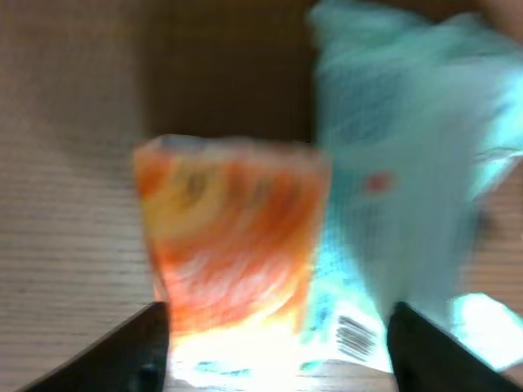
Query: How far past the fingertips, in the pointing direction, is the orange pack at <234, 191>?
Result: Approximately 0.9 centimetres.
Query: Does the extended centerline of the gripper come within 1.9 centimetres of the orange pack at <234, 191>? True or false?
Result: False.
